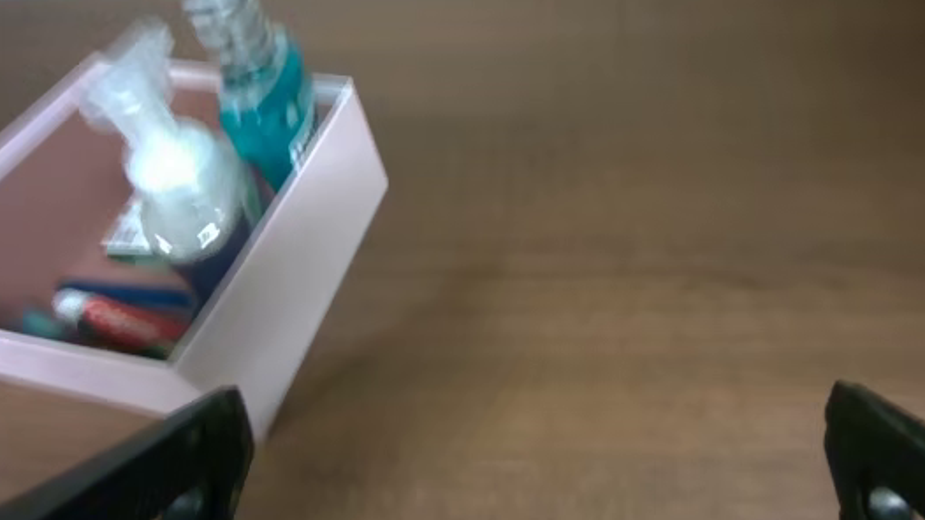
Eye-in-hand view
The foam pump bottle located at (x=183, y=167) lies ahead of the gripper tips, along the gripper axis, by 18 centimetres.
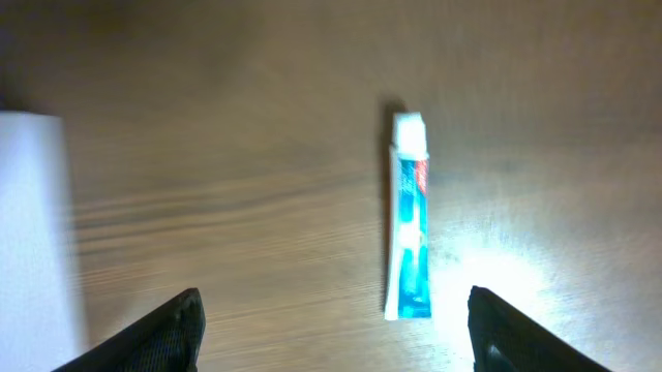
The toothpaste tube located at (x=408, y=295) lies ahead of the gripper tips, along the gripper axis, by 11 centimetres.
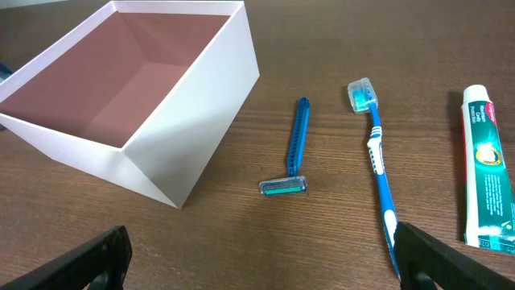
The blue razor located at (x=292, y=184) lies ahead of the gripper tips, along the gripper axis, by 11 centimetres.
